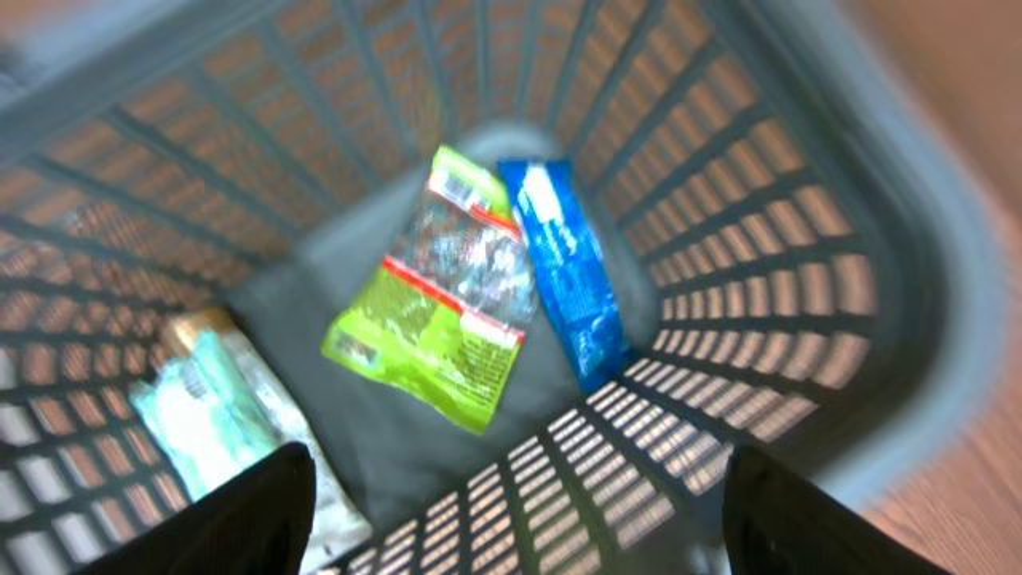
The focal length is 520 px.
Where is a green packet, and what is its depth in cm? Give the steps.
Pixel: (427, 336)
Endpoints: (401, 389), (505, 196)
Size in pixels = sqrt((505 - 401)^2 + (389 - 196)^2) = 219 px
Physical size ≈ 17.7 cm
Depth = focal length * physical size / size in pixels = 520 * 17.7 / 219 = 42.0 cm
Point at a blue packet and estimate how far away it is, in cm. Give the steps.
Pixel: (572, 285)
Endpoints: (533, 161), (606, 381)
Size in pixels = sqrt((606 - 533)^2 + (381 - 161)^2) = 232 px
Physical size ≈ 19.0 cm
Depth = focal length * physical size / size in pixels = 520 * 19.0 / 232 = 42.6 cm
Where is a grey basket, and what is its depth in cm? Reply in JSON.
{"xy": [235, 133], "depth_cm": 27.6}
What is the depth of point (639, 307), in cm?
43.3
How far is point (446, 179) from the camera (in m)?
0.432
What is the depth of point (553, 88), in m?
0.379
